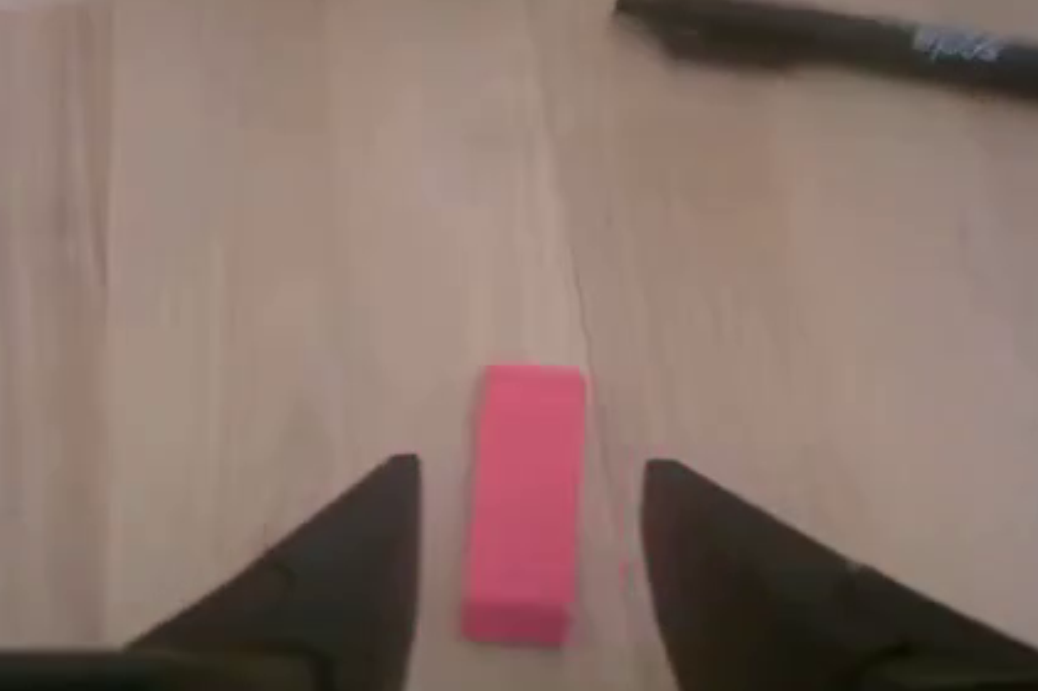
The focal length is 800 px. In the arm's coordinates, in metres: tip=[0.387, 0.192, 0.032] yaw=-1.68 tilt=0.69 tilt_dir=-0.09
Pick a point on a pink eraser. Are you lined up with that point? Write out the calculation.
Pink eraser: at (526, 536)
Where the gripper would land if lowered vertically: (521, 540)
Gap right in the image ≈ 0.001 m
Gap up in the image ≈ 0.000 m
Image right, in the arm's axes = (cos(yaw), sin(yaw)) = (cos(-1.68), sin(-1.68)) = (-0.109, -0.994)
Image up, in the arm's axes = (-sin(yaw), cos(yaw)) = (0.994, -0.109)
Move = gap right · image right + gap up · image up = 0.001 · (-0.109, -0.994) + 0.000 · (0.994, -0.109) = (0.000, -0.001) m
Goal = tip + move = (0.387, 0.192) + (0.000, -0.001) = (0.387, 0.191) m
Length of the move = √(0.000² + (-0.001)²) = 0.001 m
Lined up (within 0.02 m)? 0.001 < 0.02, so yes
